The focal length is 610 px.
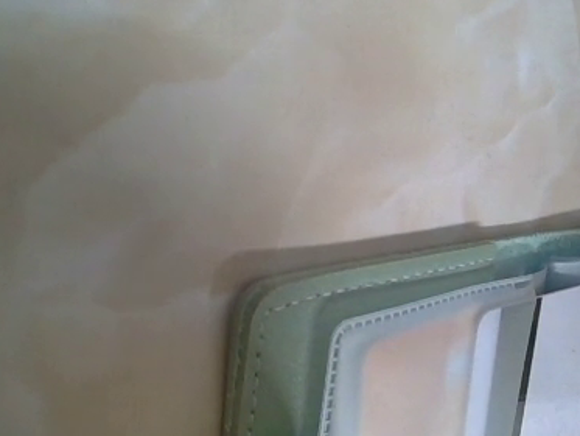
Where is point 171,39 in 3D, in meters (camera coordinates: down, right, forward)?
(-0.020, -0.013, 0.069)

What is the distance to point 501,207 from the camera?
0.12 meters

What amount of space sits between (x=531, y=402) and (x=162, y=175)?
0.10 metres

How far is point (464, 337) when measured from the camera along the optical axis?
0.370 feet

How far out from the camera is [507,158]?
0.390 feet

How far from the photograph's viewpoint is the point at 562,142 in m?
0.13

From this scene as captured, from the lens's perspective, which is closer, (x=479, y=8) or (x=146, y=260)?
(x=146, y=260)

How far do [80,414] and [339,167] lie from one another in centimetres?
4.8

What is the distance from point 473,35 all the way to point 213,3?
2.02 inches

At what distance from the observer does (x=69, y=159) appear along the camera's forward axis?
64mm

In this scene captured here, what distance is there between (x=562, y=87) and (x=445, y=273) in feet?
0.16

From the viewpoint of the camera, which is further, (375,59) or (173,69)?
(375,59)

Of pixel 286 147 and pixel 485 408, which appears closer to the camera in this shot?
pixel 286 147

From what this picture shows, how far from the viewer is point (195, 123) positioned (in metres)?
0.07

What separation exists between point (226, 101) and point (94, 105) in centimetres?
1.7

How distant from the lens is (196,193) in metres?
0.07

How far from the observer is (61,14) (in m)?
0.06

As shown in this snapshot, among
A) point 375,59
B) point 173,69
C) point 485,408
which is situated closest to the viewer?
point 173,69

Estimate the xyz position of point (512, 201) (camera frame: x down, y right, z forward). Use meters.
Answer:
(-0.003, 0.045, 0.124)

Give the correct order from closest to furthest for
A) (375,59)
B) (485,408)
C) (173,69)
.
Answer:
1. (173,69)
2. (375,59)
3. (485,408)

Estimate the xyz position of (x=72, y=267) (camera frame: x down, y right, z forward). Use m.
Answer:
(0.005, -0.024, 0.067)

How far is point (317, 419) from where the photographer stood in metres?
0.09

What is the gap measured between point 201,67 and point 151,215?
0.059ft
